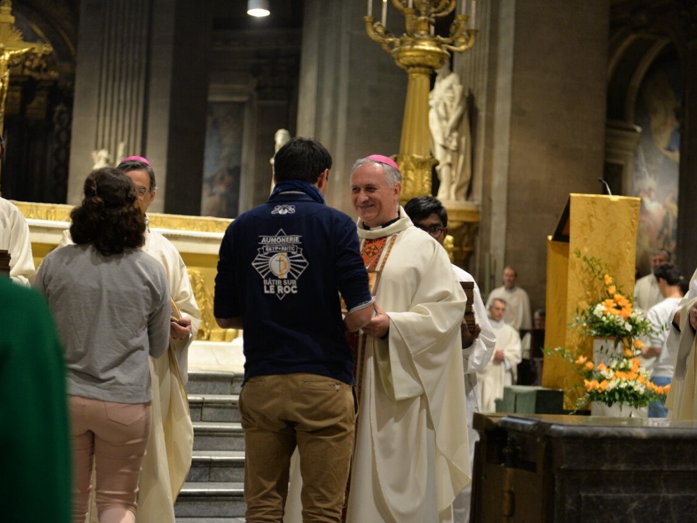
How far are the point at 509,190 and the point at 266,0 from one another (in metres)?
4.28

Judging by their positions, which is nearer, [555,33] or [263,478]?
[263,478]

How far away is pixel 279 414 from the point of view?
3.55 meters

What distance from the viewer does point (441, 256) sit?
4.47m

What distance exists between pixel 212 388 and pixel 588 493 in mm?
4471

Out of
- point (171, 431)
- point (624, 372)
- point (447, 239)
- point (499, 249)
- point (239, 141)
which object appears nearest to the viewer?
point (171, 431)

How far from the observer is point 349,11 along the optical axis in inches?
701

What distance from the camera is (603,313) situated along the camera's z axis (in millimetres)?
7721

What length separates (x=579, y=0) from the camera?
15.6 m

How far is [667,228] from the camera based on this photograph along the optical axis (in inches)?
967

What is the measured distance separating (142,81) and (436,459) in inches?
664

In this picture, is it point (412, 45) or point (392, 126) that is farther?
point (392, 126)

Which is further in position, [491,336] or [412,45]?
[412,45]

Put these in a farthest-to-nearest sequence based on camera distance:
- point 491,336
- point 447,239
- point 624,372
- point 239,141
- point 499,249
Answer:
point 239,141
point 499,249
point 447,239
point 624,372
point 491,336

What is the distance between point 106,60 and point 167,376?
1665cm

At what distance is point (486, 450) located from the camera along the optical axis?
3.53 m

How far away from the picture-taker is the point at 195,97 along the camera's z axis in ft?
70.0

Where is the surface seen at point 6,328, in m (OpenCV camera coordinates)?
(-0.33, 0.06, 1.08)

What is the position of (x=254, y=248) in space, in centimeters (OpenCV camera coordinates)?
(-31, -4, 365)

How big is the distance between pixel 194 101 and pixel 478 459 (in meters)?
18.4

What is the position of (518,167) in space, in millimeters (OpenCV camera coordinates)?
(2298, -1273, 15116)

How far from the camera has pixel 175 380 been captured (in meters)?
4.80

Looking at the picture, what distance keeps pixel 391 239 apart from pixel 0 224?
5.33 ft
